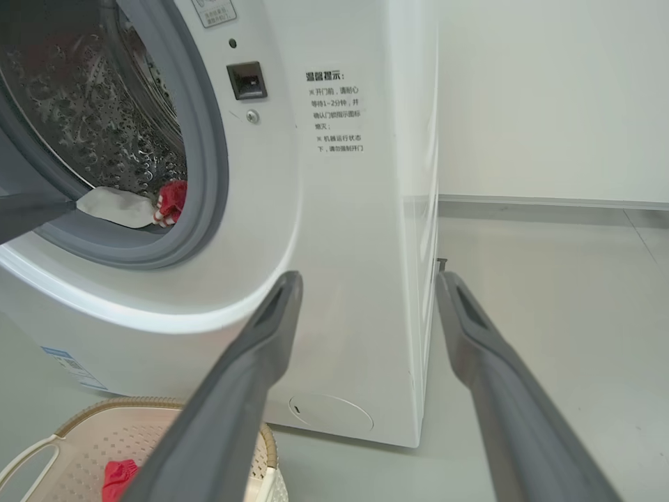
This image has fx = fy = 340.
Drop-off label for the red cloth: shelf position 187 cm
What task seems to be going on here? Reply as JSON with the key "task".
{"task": "moving laundry between a basket and a washing machine"}
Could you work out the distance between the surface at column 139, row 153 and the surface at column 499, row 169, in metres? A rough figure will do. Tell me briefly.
Approximately 0.69m.
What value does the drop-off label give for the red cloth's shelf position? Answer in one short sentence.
The label gives a shelf position of 187 cm.
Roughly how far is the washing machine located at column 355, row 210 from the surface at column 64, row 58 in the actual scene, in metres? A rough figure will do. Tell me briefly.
Around 0.55m, point to point.
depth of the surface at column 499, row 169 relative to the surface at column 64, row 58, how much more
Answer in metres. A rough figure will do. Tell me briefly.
The gap is 0.22m.
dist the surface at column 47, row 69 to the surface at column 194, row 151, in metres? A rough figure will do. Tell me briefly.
Somewhere around 0.37m.
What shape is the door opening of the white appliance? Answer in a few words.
Round, like a circle.
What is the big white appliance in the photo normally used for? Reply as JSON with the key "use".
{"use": "washing clothes"}
